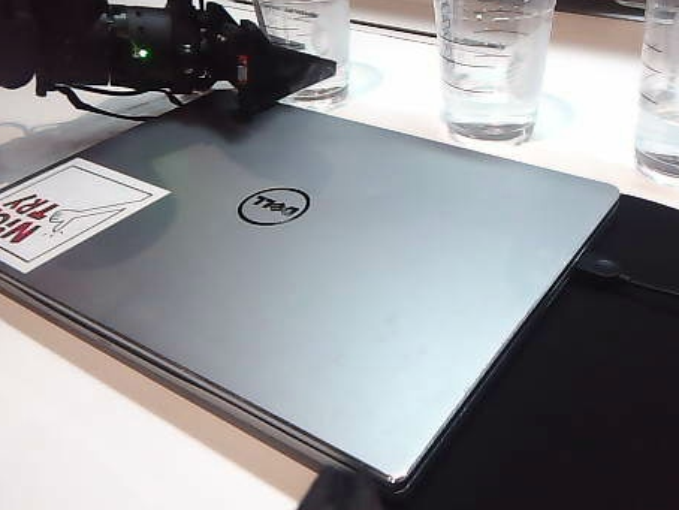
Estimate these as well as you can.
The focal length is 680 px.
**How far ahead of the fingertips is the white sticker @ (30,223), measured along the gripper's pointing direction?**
0.253 m

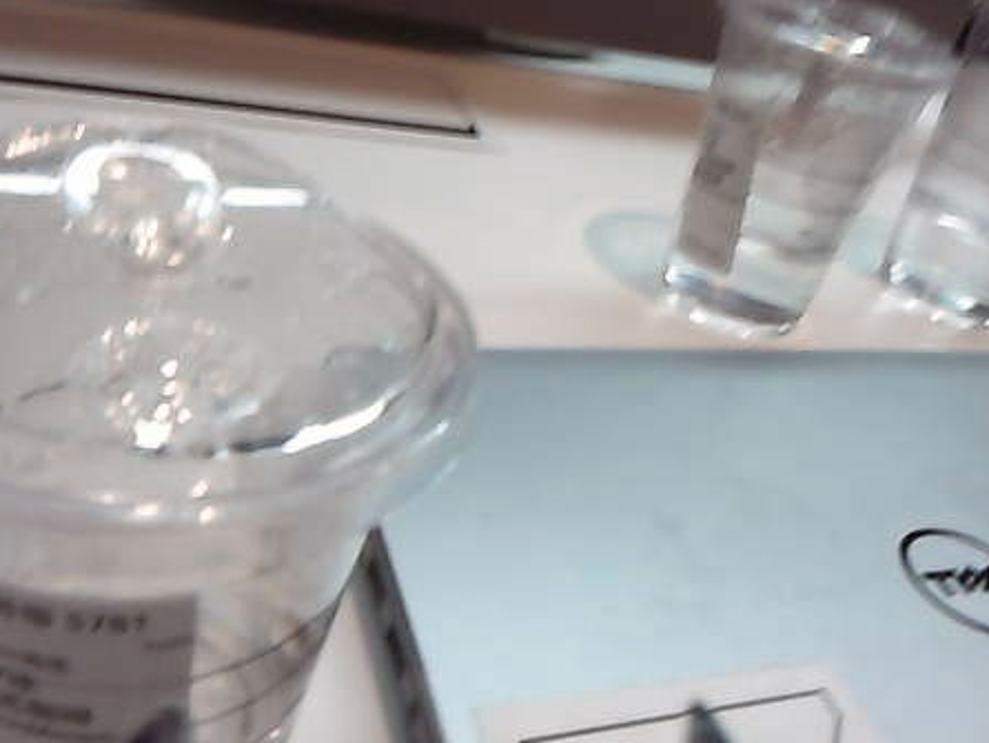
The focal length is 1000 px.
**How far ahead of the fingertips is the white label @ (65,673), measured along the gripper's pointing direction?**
0.030 m

